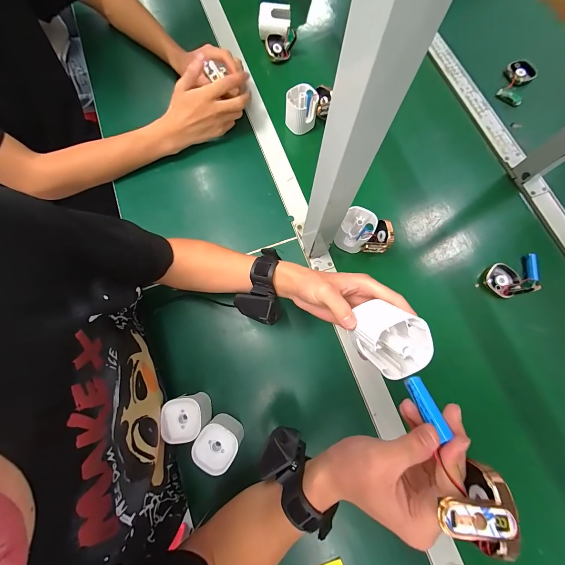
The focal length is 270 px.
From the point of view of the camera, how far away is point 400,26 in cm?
14.4

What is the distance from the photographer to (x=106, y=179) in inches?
20.23

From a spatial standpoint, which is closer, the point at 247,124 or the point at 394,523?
the point at 394,523

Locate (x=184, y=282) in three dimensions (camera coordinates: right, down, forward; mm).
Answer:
(-152, 0, 413)

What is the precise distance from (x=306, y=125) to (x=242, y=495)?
0.639 m

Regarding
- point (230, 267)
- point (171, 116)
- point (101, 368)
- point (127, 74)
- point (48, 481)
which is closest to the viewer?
point (48, 481)

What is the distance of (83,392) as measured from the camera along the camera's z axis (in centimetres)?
22.0

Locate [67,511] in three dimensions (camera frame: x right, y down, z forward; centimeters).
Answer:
(-14.9, 15.8, 18.6)

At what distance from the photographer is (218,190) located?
0.527 metres

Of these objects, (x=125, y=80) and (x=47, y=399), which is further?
(x=125, y=80)

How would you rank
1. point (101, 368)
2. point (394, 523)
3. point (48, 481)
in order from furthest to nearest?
point (101, 368) → point (394, 523) → point (48, 481)

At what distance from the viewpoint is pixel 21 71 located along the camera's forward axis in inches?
18.85

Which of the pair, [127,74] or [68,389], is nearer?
[68,389]

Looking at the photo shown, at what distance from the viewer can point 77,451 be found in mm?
201

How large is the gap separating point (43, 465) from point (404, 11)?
1.124 feet

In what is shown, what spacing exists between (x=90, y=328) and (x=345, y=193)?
28.6cm

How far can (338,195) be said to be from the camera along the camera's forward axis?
296mm

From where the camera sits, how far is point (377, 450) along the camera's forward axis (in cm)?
21.9

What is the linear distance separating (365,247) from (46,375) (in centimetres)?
42.6

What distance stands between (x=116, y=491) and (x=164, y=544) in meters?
0.131

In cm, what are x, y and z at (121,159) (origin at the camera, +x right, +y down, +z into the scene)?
(-30.5, -23.3, 50.2)

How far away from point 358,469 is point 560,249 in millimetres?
589

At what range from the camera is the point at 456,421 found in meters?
0.202
